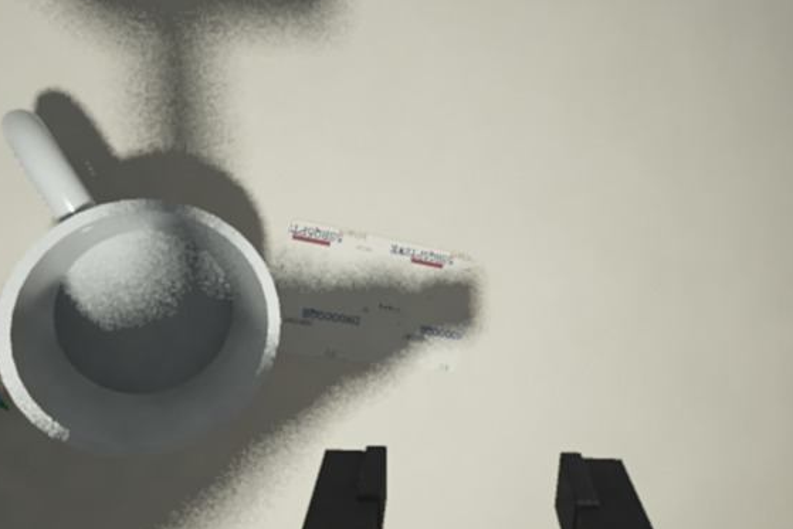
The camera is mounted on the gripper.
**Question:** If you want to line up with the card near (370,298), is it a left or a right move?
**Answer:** For the card near (370,298), it's left.

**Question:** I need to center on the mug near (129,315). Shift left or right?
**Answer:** Left!

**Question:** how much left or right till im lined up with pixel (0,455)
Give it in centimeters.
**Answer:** Close to 15.5 centimeters to the left.

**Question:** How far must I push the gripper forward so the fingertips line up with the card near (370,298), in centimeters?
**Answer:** I'd say 12.8 centimeters.

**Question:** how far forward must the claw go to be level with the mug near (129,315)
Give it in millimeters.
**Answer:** It's 86 millimeters.

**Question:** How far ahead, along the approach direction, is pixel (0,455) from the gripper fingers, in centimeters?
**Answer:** About 5.8 centimeters.

